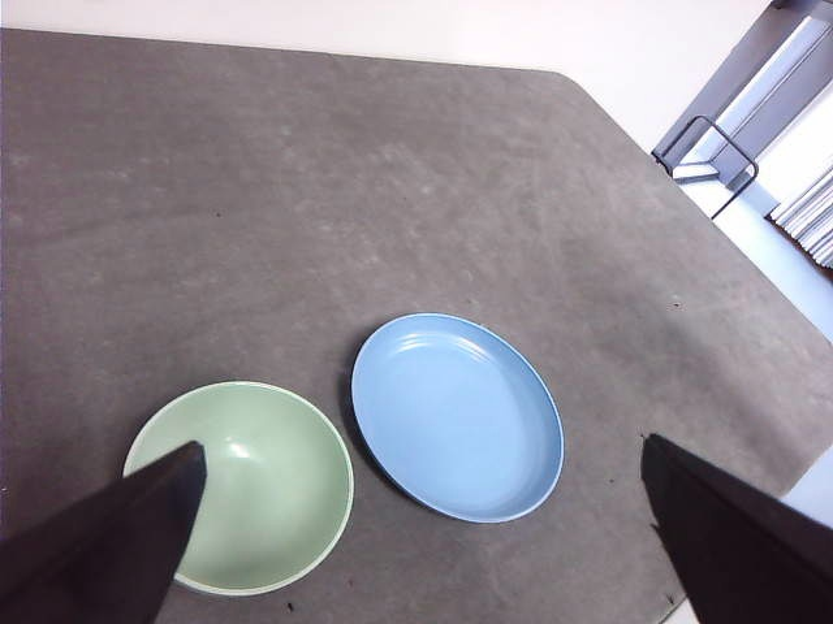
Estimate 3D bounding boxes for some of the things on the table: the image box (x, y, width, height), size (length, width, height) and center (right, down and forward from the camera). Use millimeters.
1. blue plate: [351, 313, 213, 210], [196, 182, 21], [37, 88, 523] mm

